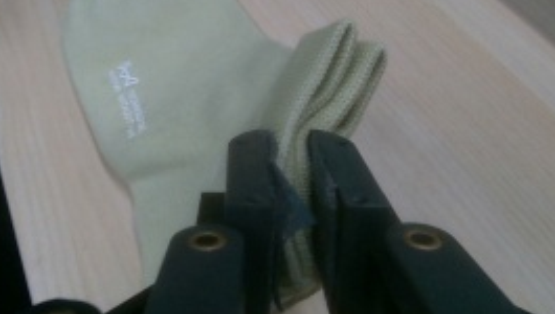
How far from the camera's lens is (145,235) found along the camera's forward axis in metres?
0.153

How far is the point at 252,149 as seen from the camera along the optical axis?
0.285ft

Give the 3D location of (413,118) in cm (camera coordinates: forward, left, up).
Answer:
(17.3, -5.0, 1.5)

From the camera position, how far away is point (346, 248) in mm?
71

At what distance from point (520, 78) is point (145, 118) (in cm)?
14.6

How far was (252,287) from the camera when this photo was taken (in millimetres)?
70

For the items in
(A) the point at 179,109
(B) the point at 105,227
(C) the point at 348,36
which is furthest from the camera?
(A) the point at 179,109

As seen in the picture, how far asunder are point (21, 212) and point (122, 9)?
0.102 metres

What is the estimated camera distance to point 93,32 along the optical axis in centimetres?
19.8

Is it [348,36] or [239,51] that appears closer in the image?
[348,36]

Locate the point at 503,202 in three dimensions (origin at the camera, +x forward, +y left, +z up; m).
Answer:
(0.157, -0.075, -0.015)

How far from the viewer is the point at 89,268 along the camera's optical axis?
0.150 meters

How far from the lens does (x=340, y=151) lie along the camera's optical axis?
0.282 feet

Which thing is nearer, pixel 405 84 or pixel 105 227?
pixel 105 227

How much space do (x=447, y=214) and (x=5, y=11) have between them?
21.3cm

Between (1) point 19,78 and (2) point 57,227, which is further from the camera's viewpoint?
(1) point 19,78

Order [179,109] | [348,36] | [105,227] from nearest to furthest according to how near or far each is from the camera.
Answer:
[348,36]
[105,227]
[179,109]

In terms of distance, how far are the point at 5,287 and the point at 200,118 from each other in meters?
0.164

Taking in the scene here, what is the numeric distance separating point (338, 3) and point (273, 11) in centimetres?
2.9

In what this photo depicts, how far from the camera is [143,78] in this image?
185 millimetres

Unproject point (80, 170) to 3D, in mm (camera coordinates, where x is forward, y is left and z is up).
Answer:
(167, 74, -5)

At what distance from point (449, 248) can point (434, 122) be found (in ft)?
0.380

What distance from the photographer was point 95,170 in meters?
0.167
